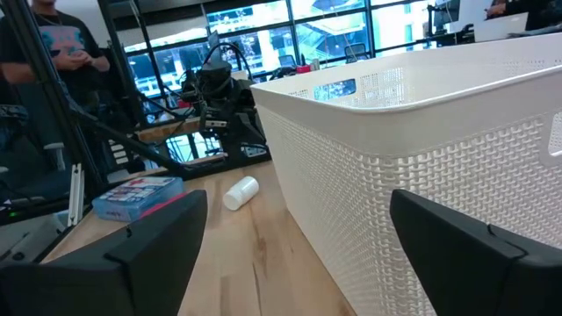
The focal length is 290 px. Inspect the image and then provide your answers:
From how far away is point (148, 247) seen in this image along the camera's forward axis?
66 mm

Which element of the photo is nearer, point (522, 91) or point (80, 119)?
point (522, 91)

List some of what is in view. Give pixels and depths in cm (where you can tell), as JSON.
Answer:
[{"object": "person", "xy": [74, 39]}, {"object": "bin", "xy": [439, 149], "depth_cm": 14.2}]

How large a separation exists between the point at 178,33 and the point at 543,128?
4.687m

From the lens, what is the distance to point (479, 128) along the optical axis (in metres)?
0.142

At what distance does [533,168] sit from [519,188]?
0.014m

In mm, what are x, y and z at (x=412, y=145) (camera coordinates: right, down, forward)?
(64, -6, 138)

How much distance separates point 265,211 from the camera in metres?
0.508

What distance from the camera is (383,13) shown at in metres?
4.126

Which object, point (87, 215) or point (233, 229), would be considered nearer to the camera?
point (233, 229)

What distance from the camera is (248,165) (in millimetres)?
766

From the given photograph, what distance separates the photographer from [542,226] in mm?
183

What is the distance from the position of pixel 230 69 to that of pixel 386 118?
1.680 feet

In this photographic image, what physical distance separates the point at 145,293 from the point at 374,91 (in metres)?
0.509

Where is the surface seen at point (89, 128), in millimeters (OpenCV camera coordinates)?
(-474, -74, 701)

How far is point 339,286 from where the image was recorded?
30.7 cm

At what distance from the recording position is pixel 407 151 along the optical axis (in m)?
0.139

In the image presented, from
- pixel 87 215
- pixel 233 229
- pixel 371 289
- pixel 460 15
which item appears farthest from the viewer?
pixel 460 15
